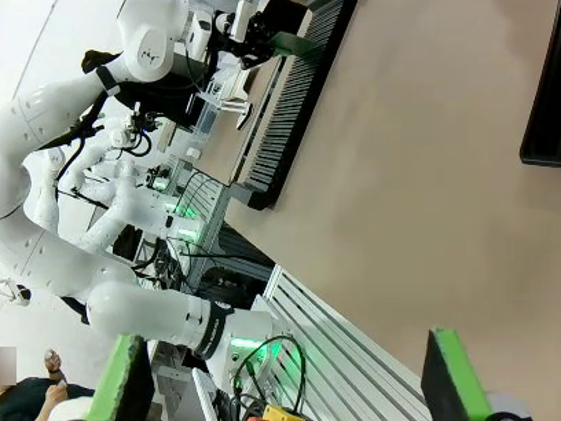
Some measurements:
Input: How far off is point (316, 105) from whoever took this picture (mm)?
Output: 892mm.
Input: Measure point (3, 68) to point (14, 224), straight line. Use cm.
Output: 442.7cm.
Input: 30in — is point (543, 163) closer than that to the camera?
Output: Yes.
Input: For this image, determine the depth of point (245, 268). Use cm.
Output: 211.2cm.
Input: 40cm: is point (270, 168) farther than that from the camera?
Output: Yes.
